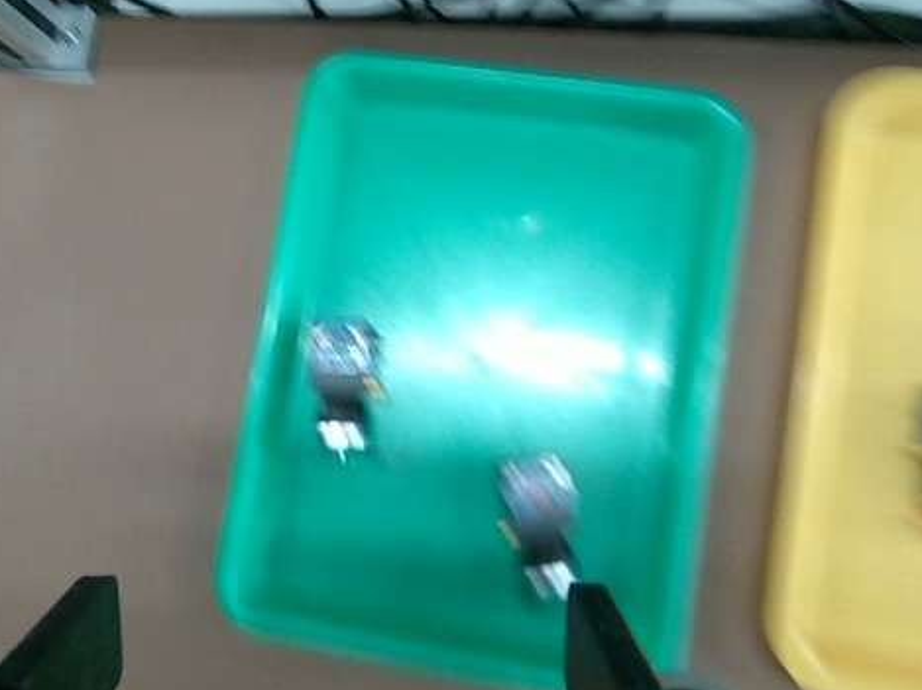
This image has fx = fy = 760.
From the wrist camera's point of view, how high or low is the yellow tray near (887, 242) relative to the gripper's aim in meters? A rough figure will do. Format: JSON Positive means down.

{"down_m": -0.07}

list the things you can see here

two trays, small dark parts with metallic ends, black gripper fingers, cables, a metal bracket

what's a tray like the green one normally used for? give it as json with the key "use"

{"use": "holding or carrying items"}

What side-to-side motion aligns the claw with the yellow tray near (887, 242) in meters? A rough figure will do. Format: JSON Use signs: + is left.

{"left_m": -0.28}

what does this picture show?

a slightly blurry view from above of a green tray holding two small dark parts with shiny ends, with part of a yellow tray beside it on a brown surface and black gripper fingers at the bottom.

